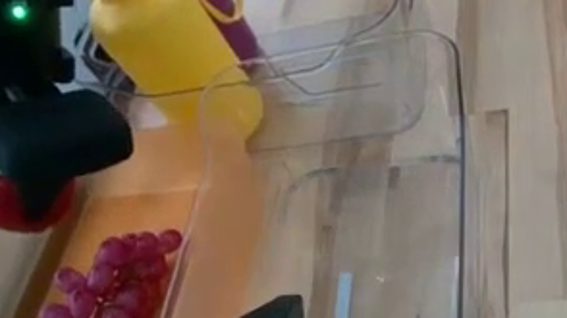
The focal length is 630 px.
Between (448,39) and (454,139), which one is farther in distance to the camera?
(448,39)

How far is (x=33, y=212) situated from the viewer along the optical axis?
0.42m

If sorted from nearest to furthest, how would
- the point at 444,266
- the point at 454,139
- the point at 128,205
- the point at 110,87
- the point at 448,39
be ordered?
the point at 444,266 < the point at 454,139 < the point at 448,39 < the point at 128,205 < the point at 110,87

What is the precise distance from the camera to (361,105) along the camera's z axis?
0.51 meters

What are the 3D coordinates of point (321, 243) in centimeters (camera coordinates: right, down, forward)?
(2.7, 6.0, 44.1)

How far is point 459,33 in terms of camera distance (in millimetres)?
511

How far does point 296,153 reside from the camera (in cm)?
50.6

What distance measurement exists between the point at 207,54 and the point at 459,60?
193mm

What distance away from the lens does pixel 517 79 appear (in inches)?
17.87

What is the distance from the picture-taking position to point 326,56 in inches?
22.19

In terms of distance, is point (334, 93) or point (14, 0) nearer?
point (14, 0)

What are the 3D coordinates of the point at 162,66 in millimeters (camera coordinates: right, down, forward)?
(-78, -62, 455)

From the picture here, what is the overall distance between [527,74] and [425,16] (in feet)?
0.40

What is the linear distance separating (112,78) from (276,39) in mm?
156

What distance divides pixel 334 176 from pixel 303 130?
0.199 feet

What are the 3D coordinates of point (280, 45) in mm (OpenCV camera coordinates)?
(0, -104, 598)

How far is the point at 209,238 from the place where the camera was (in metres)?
0.41

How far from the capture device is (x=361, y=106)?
50.5 centimetres

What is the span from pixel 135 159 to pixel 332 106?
158 mm

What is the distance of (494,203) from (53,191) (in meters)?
0.28

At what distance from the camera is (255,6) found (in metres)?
0.65

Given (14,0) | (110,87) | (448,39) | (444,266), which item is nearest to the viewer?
(14,0)

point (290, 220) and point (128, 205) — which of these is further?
point (128, 205)
